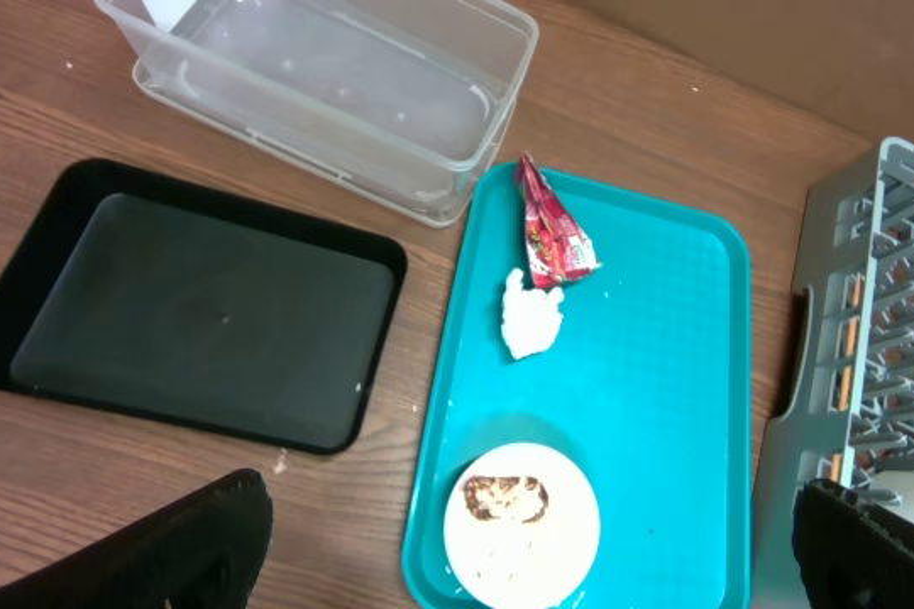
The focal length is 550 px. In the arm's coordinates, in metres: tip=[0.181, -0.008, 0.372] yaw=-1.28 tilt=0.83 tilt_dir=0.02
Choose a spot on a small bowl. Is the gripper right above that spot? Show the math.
Small bowl: pixel (520, 560)
Spot straight below the gripper: (399, 496)
Error right in the picture ≈ 0.096 m
Error up in the picture ≈ -0.048 m
Picture right, in the arm's axes = (cos(yaw), sin(yaw)) = (cos(-1.28), sin(-1.28)) = (0.287, -0.958)
Picture up, in the arm's axes = (-sin(yaw), cos(yaw)) = (0.958, 0.287)
Move = error right × picture right + error up × picture up = 0.096 × (0.287, -0.958) + (-0.048) × (0.958, 0.287) = (-0.018, -0.106) m
Target = tip + move = (0.181, -0.008) + (-0.018, -0.106) = (0.163, -0.114) m
Length of the move = √((-0.018)² + (-0.106)²) = 0.108 m
Lined up (within 0.02 m)? 0.108 ≥ 0.02, so no
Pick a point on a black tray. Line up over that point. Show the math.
Black tray: pixel (192, 303)
Spot straight below the gripper: (399, 496)
Error right in the picture ≈ -0.177 m
Error up in the picture ≈ 0.147 m
Picture right, in the arm's axes = (cos(yaw), sin(yaw)) = (cos(-1.28), sin(-1.28)) = (0.287, -0.958)
Picture up, in the arm's axes = (-sin(yaw), cos(yaw)) = (0.958, 0.287)
Move = error right × picture right + error up × picture up = -0.177 × (0.287, -0.958) + 0.147 × (0.958, 0.287) = (0.090, 0.212) m
Target = tip + move = (0.181, -0.008) + (0.090, 0.212) = (0.271, 0.204) m
Length of the move = √(0.090² + 0.212²) = 0.230 m
Lined up already (within 0.02 m)? 0.230 ≥ 0.02, so no
